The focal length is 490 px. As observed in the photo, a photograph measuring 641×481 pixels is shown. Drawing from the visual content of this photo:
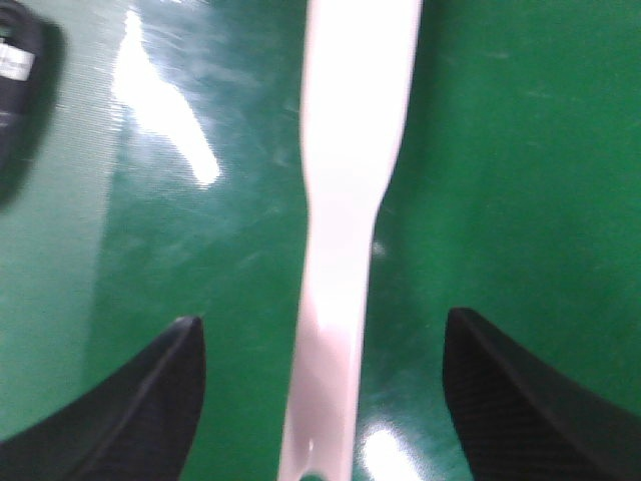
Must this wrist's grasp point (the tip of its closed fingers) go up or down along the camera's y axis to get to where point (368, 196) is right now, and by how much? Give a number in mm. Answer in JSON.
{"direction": "up", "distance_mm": 40}

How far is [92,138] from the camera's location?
0.782 ft

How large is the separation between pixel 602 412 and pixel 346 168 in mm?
122

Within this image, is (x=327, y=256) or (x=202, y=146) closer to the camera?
(x=327, y=256)

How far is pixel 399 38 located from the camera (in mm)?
179

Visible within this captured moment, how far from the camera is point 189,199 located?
241mm

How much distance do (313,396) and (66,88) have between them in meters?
0.183

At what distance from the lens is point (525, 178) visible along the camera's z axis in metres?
0.239

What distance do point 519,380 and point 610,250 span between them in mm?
193

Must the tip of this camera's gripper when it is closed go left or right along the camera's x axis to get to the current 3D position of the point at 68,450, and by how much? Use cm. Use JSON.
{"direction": "left", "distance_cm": 3.4}

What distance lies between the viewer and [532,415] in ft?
0.249

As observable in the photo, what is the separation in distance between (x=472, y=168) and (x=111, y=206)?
175mm

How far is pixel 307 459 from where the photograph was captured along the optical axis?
168 mm

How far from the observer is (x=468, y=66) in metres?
0.233

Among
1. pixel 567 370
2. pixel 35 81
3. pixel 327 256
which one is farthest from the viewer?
pixel 567 370

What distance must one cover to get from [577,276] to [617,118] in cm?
7.7

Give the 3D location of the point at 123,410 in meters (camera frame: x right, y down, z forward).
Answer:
(-0.030, 0.029, 0.077)

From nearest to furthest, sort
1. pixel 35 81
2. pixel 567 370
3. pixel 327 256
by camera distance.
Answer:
pixel 327 256 < pixel 35 81 < pixel 567 370

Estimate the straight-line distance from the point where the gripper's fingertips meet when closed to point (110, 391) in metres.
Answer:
0.051

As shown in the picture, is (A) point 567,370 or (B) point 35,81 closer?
(B) point 35,81

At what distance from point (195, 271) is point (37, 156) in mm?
93

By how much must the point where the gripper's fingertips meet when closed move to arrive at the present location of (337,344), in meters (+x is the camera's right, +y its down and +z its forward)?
(0.006, 0.013, 0.053)

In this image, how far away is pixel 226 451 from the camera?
259 millimetres

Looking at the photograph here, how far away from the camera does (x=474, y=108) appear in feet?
0.772

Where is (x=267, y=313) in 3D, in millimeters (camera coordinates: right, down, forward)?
(-27, 45, 248)

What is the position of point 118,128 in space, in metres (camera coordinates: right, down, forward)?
(-0.097, -0.045, 0.238)
